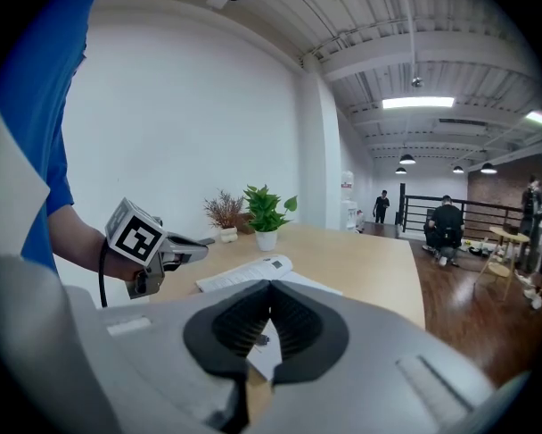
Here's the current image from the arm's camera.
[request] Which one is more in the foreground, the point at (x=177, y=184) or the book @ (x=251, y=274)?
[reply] the book @ (x=251, y=274)
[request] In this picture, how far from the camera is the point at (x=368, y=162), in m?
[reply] roughly 4.365 metres
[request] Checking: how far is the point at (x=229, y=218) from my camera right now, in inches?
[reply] roughly 27.1 inches
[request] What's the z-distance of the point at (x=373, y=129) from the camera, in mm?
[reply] roughly 3183 millimetres
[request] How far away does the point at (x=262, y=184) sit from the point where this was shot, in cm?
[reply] roughly 110.8 centimetres
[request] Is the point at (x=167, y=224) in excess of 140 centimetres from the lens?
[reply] no
